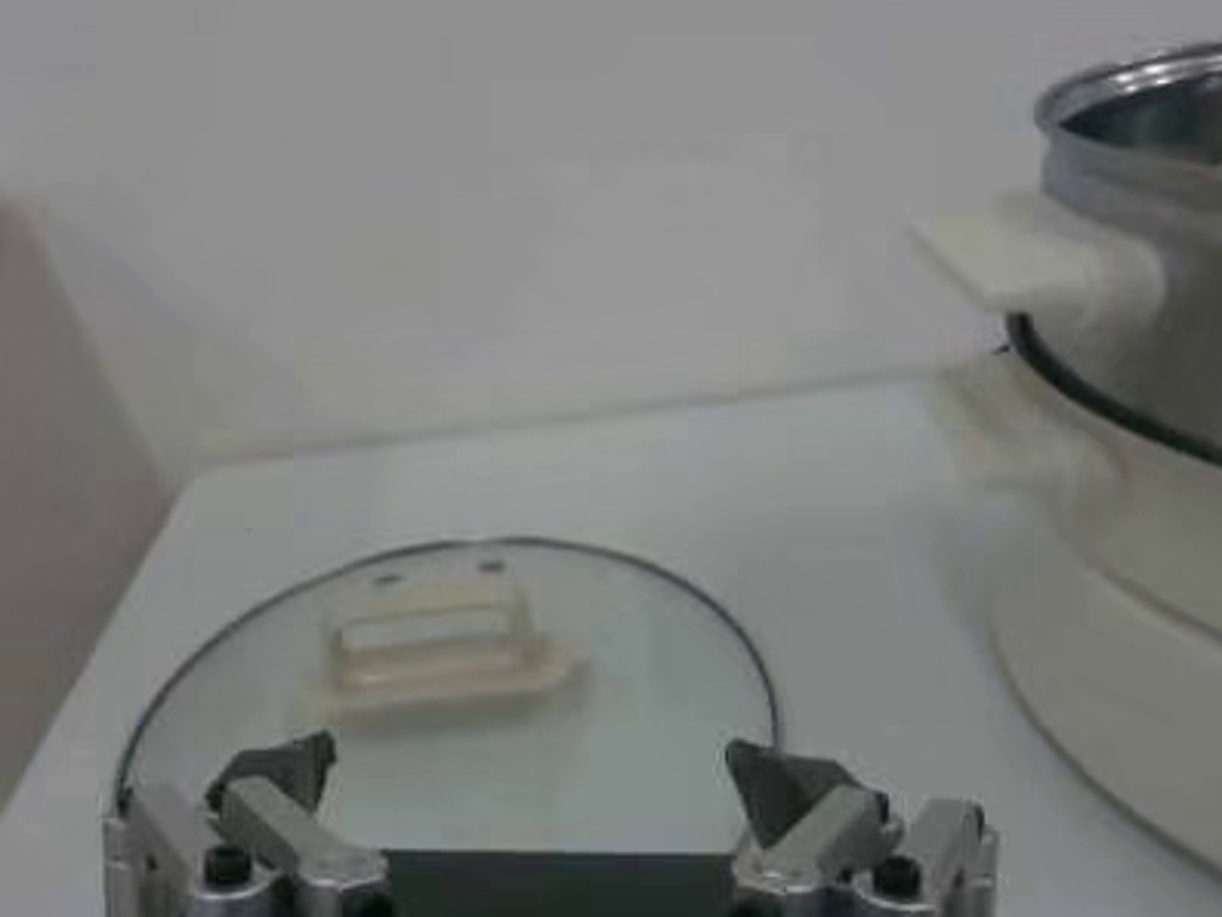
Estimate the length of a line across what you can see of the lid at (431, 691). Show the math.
Physical size ≈ 28.0 cm
Edges: (166, 688), (774, 697)
Size in pixels = sqrt((774 - 166)^2 + (697 - 688)^2) = 608 px
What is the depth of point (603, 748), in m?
0.41
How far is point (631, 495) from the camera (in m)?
0.58
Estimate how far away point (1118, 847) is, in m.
0.34
